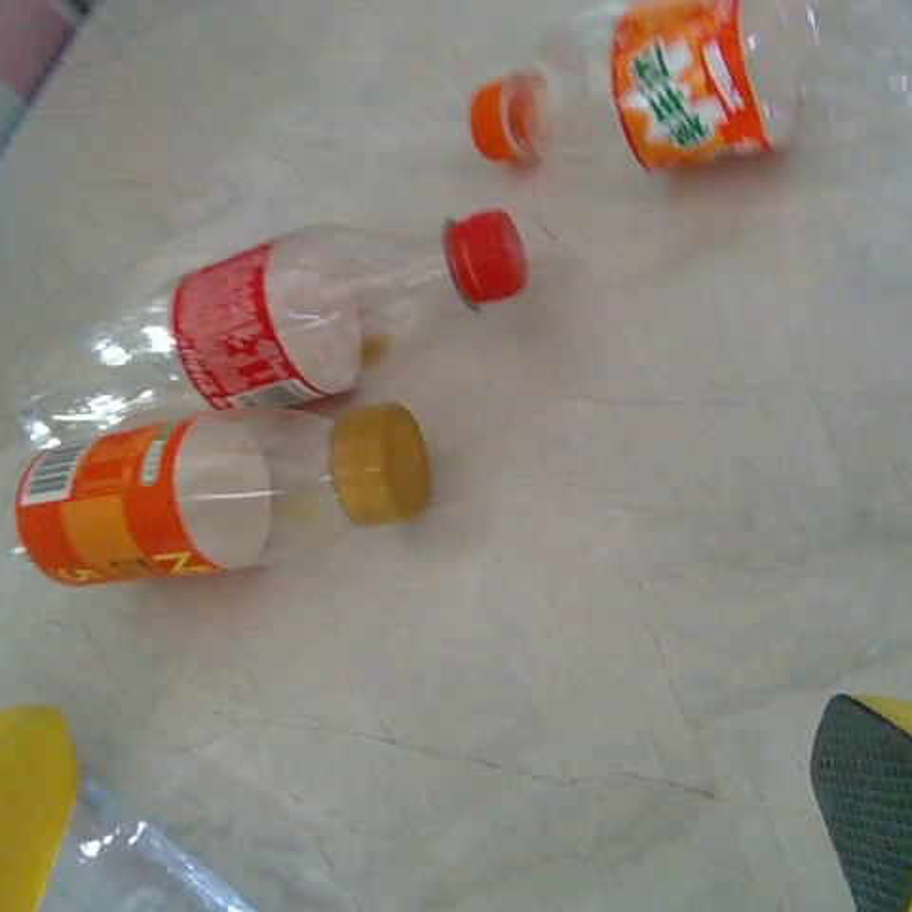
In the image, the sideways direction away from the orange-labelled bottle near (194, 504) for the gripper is right.
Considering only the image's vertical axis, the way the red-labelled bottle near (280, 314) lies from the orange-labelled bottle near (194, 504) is up.
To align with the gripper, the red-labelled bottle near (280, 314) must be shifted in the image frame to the right.
